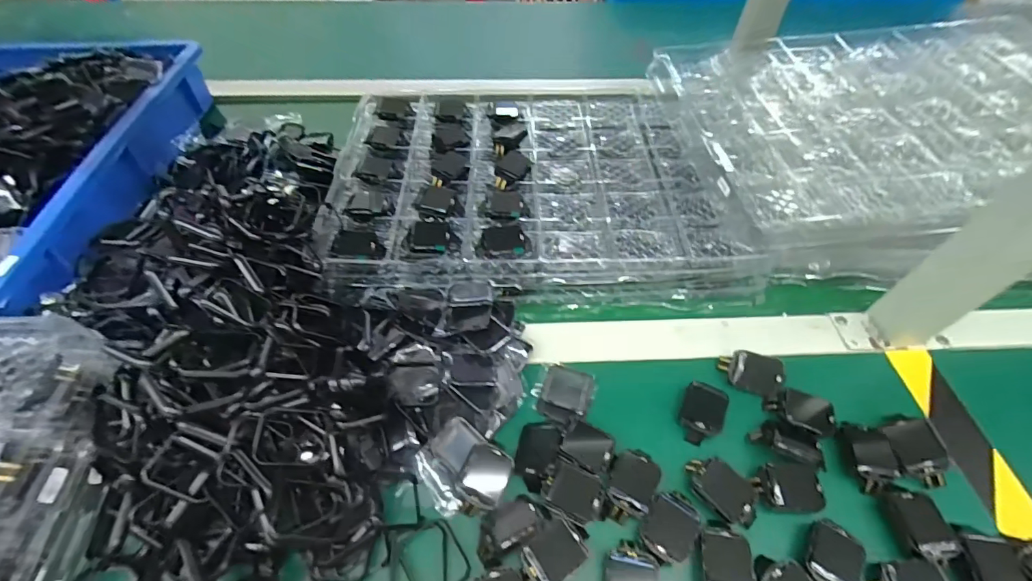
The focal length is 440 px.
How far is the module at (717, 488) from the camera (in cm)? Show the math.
Endpoints: (688, 462), (754, 520)
Physical size ~ 6.4 cm
Size in pixels = sqrt((754 - 688)**2 + (520 - 462)**2) = 88 px
Distance from the camera = focal length * physical size / size in pixels = 440 * 6.4 / 88 = 32.0 cm
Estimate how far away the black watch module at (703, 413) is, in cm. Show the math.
Endpoints: (712, 385), (693, 444)
Physical size ~ 5.0 cm
Size in pixels = sqrt((712 - 693)**2 + (444 - 385)**2) = 62 px
Distance from the camera = focal length * physical size / size in pixels = 440 * 5.0 / 62 = 35.5 cm
